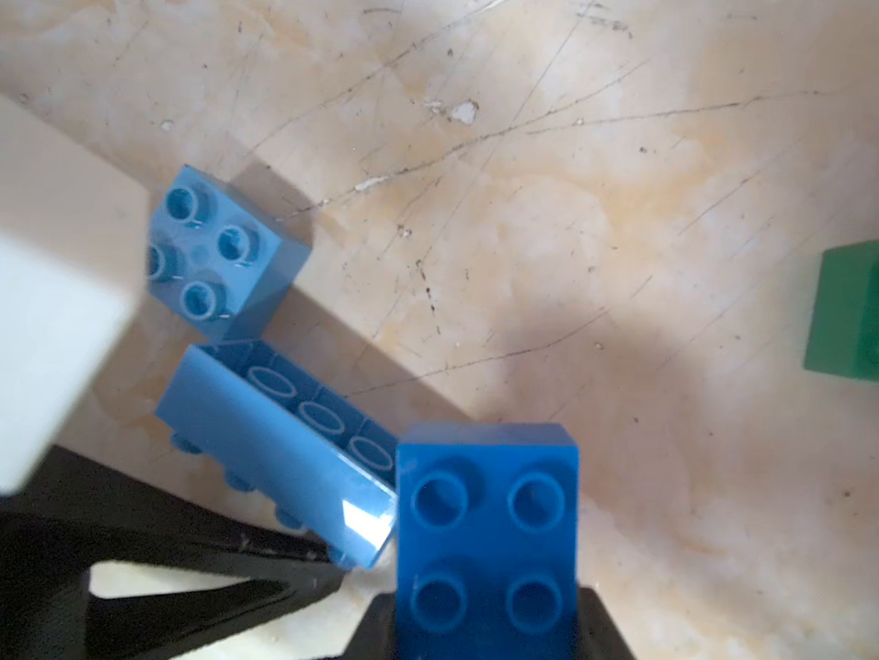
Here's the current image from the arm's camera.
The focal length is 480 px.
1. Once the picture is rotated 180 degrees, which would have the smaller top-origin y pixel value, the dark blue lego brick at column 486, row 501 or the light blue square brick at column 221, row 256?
The dark blue lego brick
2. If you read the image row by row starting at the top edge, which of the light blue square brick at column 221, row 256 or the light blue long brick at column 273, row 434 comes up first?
The light blue square brick
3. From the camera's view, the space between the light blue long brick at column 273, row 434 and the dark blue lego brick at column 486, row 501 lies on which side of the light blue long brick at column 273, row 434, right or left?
Right
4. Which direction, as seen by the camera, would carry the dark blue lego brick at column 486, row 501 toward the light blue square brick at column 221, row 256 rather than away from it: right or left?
Left
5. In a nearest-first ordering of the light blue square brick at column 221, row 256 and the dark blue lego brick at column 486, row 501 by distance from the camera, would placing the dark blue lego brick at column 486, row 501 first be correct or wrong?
Correct
